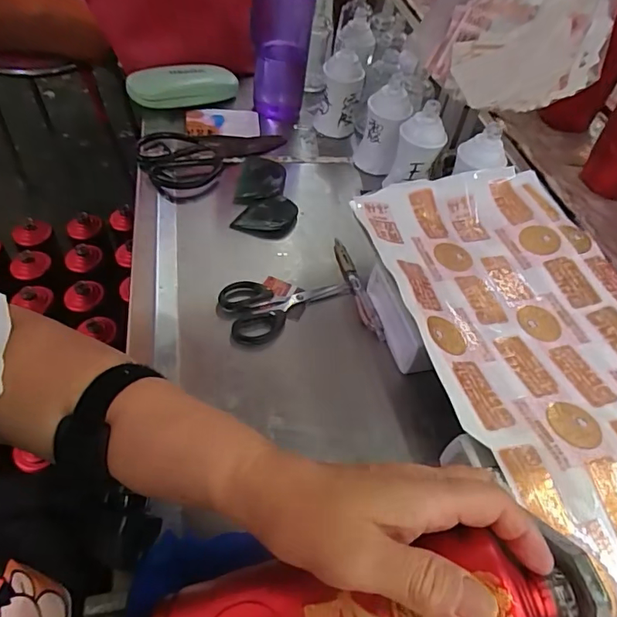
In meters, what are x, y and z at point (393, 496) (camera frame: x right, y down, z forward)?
(0.038, 0.084, 0.217)

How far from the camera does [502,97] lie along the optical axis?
0.509 meters

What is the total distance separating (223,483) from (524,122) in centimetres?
69.4

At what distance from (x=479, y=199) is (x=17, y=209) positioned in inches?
57.41

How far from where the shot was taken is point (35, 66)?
1213 millimetres

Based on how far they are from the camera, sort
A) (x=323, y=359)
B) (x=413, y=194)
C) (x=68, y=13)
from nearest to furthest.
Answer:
(x=323, y=359)
(x=413, y=194)
(x=68, y=13)

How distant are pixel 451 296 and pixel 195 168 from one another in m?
0.347

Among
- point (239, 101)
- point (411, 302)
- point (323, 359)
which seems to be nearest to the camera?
point (411, 302)

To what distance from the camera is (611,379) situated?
404 millimetres

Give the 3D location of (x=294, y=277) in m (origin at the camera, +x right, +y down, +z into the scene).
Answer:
(-0.014, -0.032, 0.512)

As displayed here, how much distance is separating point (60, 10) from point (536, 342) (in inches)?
55.83

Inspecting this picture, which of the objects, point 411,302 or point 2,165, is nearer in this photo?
point 411,302

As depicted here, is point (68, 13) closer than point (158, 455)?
No

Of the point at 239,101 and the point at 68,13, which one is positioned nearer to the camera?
the point at 239,101

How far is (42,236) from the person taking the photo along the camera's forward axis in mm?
1050

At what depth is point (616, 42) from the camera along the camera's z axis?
63.4cm

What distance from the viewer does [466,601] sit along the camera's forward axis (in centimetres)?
19.6

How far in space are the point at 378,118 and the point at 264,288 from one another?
272 mm

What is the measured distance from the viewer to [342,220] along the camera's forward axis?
58.5 centimetres

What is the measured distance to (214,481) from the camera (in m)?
0.239

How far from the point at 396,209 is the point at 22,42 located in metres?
1.202

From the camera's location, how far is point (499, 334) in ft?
1.392

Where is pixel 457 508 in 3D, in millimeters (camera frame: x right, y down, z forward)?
(68, 91, 222)
